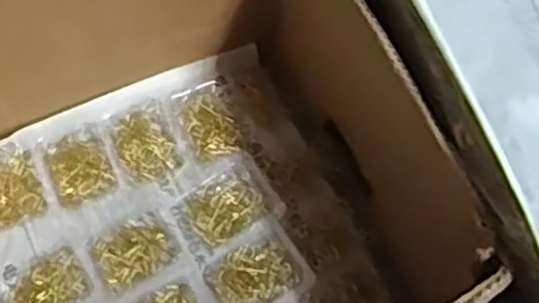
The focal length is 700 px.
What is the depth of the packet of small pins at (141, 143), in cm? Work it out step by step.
Edges: (128, 112), (161, 180)
Real span ≈ 7.3 cm
Span in the image = √((161 − 128)² + (180 − 112)²) = 76 px
Distance = focal length × real span ÷ span in the image = 700 × 7.3 ÷ 76 = 67.2 cm
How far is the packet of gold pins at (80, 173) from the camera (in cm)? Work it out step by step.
Edges: (67, 136), (91, 200)
Real span ≈ 6.5 cm
Span in the image = √((91 − 67)² + (200 − 136)²) = 68 px
Distance = focal length × real span ÷ span in the image = 700 × 6.5 ÷ 68 = 66.9 cm
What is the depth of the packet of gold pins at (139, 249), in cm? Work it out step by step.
Edges: (97, 272), (169, 232)
Real span ≈ 7.5 cm
Span in the image = √((169 − 97)² + (272 − 232)²) = 82 px
Distance = focal length × real span ÷ span in the image = 700 × 7.5 ÷ 82 = 64.0 cm
